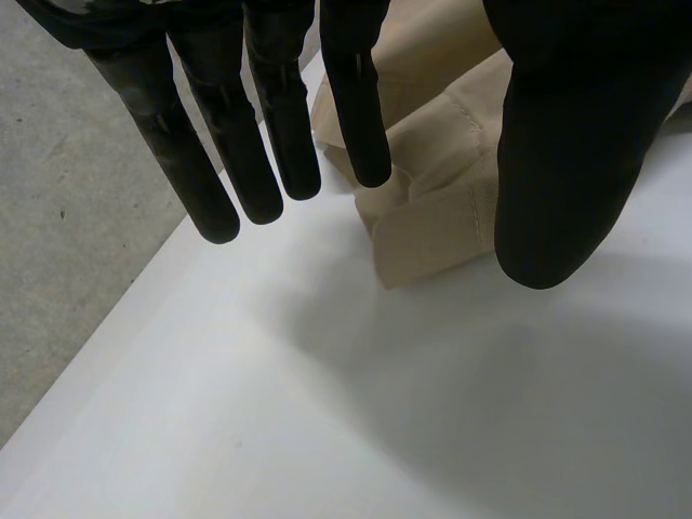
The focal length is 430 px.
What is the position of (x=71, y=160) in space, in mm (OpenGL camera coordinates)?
(-291, 109, -445)

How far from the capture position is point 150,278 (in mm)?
441

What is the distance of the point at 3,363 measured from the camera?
434mm

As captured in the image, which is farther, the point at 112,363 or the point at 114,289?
the point at 114,289

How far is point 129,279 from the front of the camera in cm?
48.8

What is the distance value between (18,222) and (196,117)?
218 mm

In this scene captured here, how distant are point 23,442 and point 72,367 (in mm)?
76

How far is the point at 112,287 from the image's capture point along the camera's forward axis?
480 millimetres

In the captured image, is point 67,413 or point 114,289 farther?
point 114,289

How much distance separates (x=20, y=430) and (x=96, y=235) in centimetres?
21.2

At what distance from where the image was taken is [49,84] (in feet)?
1.40

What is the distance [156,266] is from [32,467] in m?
0.21

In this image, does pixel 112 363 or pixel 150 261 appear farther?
pixel 150 261

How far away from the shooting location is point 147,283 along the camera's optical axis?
43.9 cm

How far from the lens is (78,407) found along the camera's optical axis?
33.4 centimetres

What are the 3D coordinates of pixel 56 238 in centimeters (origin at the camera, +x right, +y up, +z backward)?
(-30.8, 2.6, -44.6)

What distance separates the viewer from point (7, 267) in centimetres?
42.6
